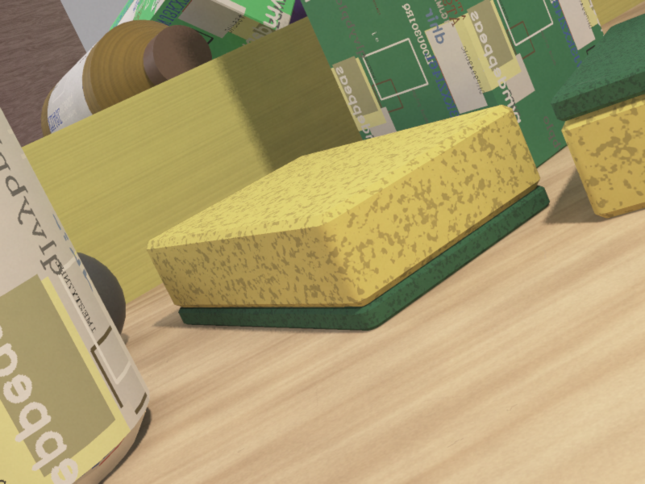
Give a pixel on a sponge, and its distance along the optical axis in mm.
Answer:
(353, 227), 225 mm

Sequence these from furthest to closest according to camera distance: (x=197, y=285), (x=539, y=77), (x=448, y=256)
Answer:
(x=539, y=77)
(x=197, y=285)
(x=448, y=256)

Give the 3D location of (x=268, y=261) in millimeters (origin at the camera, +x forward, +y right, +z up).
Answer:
(249, -14, -5)

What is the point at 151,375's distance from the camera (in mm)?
277

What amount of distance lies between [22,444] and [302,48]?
0.959 ft

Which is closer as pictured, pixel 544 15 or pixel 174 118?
pixel 544 15

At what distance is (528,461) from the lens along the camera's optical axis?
0.142m

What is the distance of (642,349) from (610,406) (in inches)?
0.69

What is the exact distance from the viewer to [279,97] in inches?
17.44

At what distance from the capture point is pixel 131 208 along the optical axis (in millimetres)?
401

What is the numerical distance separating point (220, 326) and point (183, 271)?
0.020 metres

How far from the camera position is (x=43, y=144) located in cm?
38.3

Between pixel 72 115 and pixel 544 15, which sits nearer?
pixel 544 15

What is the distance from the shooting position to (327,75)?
45.8 cm

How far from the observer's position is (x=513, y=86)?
30.3 centimetres

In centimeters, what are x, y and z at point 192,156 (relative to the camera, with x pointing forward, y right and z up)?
(41.8, -5.6, 3.7)

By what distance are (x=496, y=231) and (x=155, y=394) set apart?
100 mm

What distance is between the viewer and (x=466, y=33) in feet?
0.962
